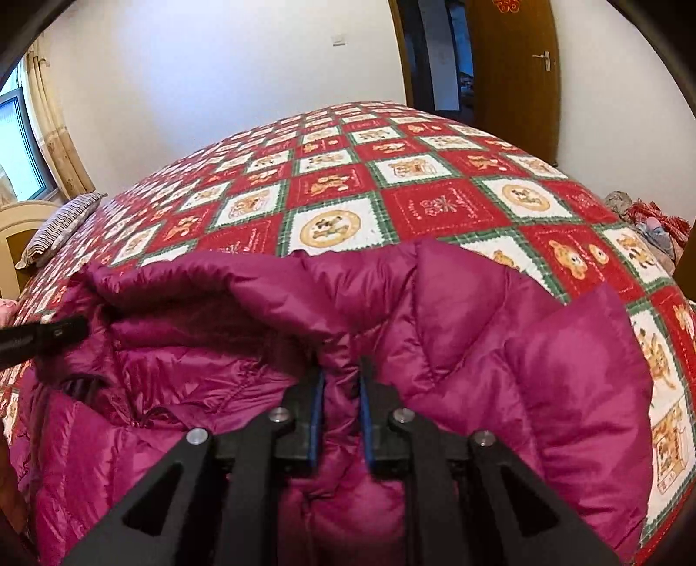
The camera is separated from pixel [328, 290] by 11.6 centimetres.
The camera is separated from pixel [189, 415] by 11.2 centimetres.
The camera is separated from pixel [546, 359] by 6.4 centimetres.
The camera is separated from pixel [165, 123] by 127.4 centimetres.
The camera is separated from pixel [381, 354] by 10.9 centimetres.
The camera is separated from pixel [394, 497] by 7.3 centimetres.
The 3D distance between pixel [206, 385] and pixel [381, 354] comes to 9.1 centimetres.
